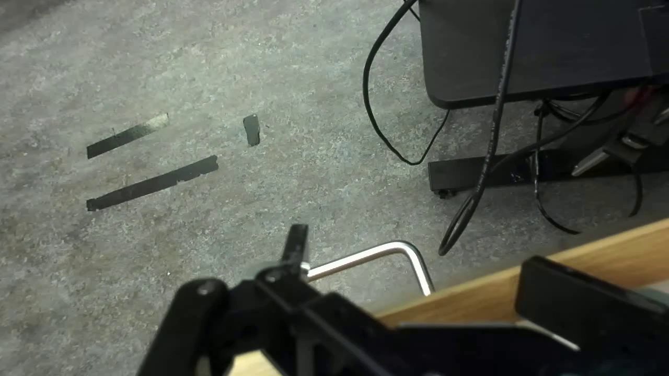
3D dist point (174, 200) to point (368, 283):
655 mm
distance from point (363, 327) to point (272, 226):
992 mm
point (174, 200)/point (421, 126) farther from lens:
point (174, 200)
point (272, 226) distance to camera:
1060 mm
point (291, 20) observed depth:
1188 mm
estimated depth of point (325, 61):
1121 mm
